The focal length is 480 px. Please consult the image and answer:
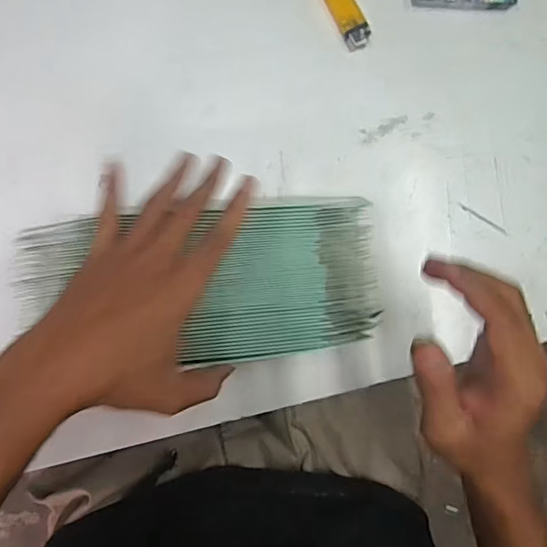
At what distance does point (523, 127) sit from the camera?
18.80 inches

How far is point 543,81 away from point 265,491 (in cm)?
47.3

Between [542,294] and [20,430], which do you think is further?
[542,294]

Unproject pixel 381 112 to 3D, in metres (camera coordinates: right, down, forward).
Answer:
(0.102, -0.152, 0.464)

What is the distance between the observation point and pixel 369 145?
0.461 meters

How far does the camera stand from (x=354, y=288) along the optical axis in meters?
0.362

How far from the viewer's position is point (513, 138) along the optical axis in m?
0.477

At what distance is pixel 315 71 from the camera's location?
45.6 cm

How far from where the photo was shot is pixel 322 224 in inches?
14.01

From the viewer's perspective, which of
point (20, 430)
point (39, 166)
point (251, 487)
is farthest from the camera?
point (251, 487)

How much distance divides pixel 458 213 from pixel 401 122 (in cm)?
10.2

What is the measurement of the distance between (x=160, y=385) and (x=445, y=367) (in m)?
0.165

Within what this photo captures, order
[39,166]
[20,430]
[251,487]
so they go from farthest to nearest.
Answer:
1. [251,487]
2. [39,166]
3. [20,430]

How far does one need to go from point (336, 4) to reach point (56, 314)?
37.6 centimetres

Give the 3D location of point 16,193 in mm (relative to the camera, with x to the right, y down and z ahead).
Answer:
(-221, -69, 406)

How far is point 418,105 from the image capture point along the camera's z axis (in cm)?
47.1

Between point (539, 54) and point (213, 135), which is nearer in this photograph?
point (213, 135)

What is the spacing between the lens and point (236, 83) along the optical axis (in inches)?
17.46

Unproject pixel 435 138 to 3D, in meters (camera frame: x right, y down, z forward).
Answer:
(0.153, -0.128, 0.467)

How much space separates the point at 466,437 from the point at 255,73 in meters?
0.349

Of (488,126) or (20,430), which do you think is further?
(488,126)

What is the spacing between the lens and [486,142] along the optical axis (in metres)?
0.474

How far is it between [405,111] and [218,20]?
0.194m
